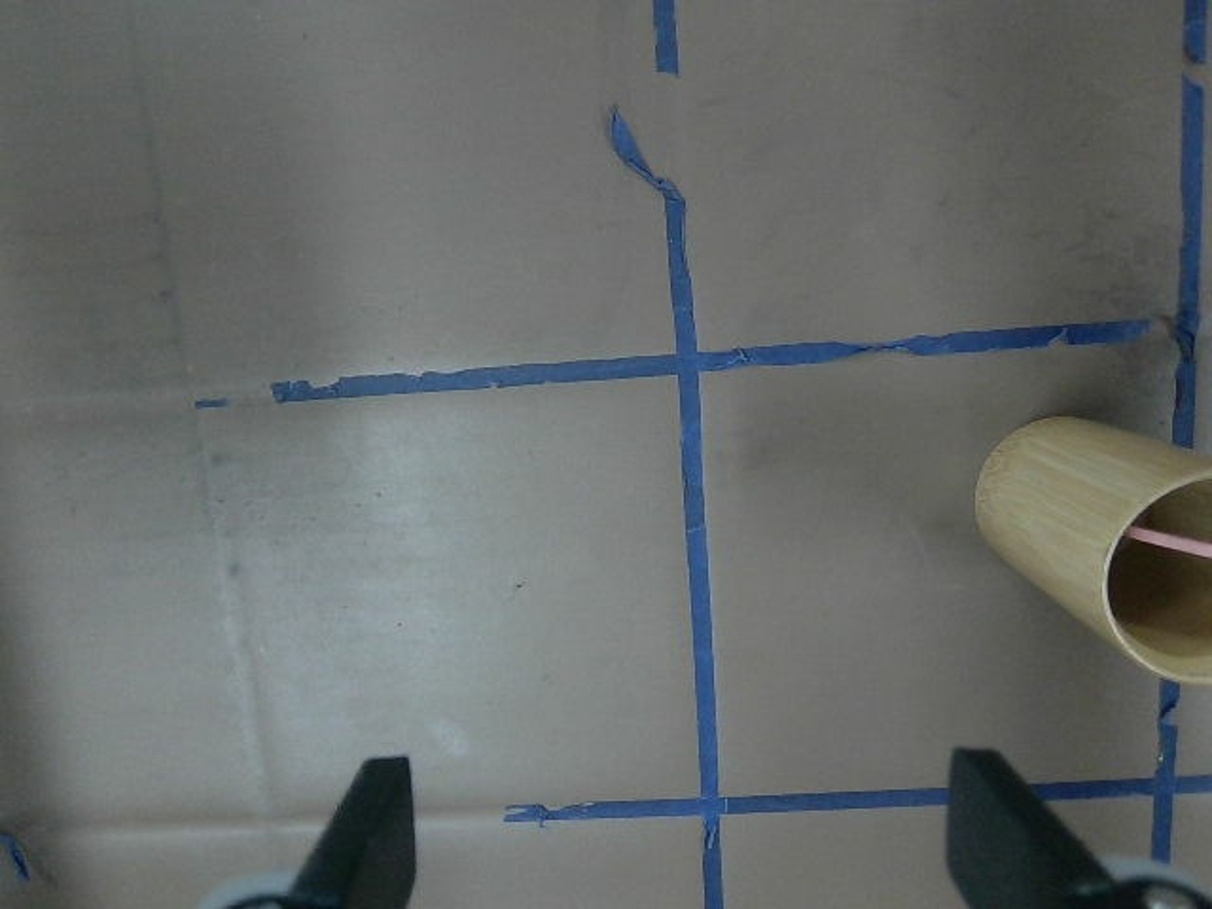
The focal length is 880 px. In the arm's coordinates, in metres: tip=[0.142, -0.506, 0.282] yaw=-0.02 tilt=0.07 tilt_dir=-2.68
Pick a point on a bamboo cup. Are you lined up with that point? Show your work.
Bamboo cup: pixel (1108, 548)
Going straight down, the gripper lands at: (669, 499)
Error right in the picture ≈ 0.154 m
Error up in the picture ≈ 0.003 m
Picture right, in the arm's axes = (cos(yaw), sin(yaw)) = (cos(-0.02), sin(-0.02)) = (1.000, -0.020)
Picture up, in the arm's axes = (-sin(yaw), cos(yaw)) = (0.020, 1.000)
Move = error right × picture right + error up × picture up = 0.154 × (1.000, -0.020) + 0.003 × (0.020, 1.000) = (0.154, 0.000) m
New position = tip + move = (0.142, -0.506) + (0.154, 0.000) = (0.296, -0.506) m
Distance to move = √(0.154² + 0.000²) = 0.154 m
Lined up (within 0.02 m)? 0.154 ≥ 0.02, so no
